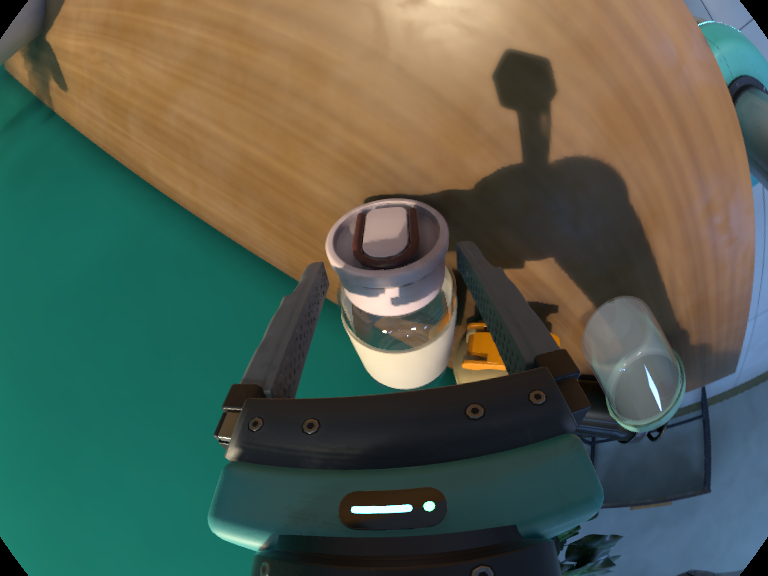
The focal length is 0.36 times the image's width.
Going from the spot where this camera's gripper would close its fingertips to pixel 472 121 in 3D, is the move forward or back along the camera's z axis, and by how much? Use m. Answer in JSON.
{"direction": "back", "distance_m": 0.041}

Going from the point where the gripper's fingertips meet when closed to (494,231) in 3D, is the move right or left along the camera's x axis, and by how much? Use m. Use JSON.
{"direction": "right", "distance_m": 0.073}

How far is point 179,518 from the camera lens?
139 mm

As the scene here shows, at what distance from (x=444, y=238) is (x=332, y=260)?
0.060m

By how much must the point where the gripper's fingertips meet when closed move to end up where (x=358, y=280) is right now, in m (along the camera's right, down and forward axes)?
(-0.017, 0.011, -0.031)

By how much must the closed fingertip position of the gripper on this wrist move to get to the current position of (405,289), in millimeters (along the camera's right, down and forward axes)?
(7, 16, -26)

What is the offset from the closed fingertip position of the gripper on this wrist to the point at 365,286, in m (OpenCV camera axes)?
(-0.013, 0.014, -0.030)

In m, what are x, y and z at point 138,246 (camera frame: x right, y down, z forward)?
(-0.273, -0.046, 0.218)

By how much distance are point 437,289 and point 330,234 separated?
0.071 meters

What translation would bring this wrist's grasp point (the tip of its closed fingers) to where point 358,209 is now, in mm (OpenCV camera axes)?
(-20, -35, 3)

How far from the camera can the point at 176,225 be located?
0.252m

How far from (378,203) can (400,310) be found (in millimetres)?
71

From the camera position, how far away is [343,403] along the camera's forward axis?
61 mm

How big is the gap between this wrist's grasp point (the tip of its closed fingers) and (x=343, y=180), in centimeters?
7.1

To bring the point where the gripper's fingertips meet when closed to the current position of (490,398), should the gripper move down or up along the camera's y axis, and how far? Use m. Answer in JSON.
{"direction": "down", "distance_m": 0.040}

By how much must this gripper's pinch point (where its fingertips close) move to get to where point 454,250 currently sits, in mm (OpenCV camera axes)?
(50, -14, 38)

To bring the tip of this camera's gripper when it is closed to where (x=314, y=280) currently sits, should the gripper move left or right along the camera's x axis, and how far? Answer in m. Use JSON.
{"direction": "left", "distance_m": 0.042}

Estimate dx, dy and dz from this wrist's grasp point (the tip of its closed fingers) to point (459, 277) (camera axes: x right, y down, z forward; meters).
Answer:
(0.060, 0.006, 0.059)

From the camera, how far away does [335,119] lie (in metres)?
0.147

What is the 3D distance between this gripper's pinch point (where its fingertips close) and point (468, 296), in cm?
10.6
